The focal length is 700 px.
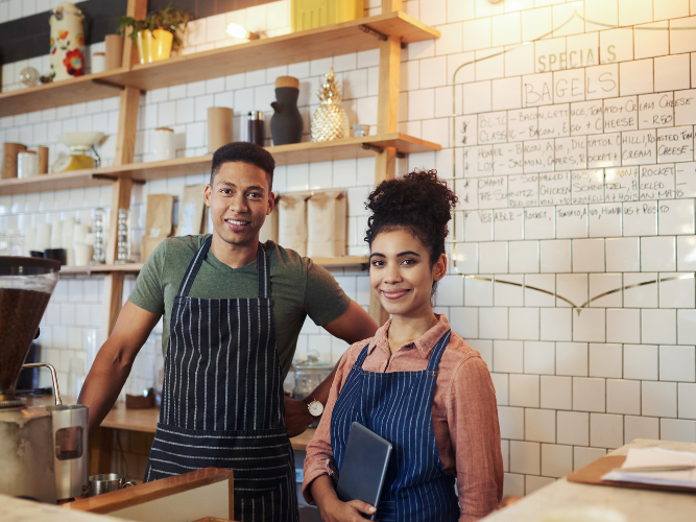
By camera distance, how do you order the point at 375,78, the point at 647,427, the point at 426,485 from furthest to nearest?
the point at 375,78, the point at 647,427, the point at 426,485

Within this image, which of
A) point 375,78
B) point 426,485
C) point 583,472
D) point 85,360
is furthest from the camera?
point 85,360

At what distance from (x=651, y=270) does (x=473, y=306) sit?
28.5 inches

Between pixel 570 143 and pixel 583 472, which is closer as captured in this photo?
pixel 583 472

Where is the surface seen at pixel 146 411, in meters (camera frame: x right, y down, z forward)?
(-1.00, 0.75, 3.52)

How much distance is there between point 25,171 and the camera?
168 inches

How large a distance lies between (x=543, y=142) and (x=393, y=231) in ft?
4.19

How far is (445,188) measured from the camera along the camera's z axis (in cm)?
190

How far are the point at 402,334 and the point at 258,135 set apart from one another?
181cm

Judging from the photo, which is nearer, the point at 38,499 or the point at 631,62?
the point at 38,499

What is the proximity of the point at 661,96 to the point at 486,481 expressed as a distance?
176 cm

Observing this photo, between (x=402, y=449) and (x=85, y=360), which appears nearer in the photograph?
(x=402, y=449)

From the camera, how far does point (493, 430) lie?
63.7 inches

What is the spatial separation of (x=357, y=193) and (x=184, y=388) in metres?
1.43

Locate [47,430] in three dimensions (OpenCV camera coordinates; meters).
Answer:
(-0.51, 0.29, 1.22)

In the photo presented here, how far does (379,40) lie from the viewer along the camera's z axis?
3.12 m

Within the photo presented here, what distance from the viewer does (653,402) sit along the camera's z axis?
260cm

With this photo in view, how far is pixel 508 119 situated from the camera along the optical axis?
9.60 feet

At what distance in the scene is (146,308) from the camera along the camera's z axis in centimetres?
230

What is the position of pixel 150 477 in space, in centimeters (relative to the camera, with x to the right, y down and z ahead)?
(-60, 66, 217)

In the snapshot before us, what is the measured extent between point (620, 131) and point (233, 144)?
1.48m

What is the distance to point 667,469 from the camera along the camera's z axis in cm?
109

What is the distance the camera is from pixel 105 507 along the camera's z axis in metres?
1.20
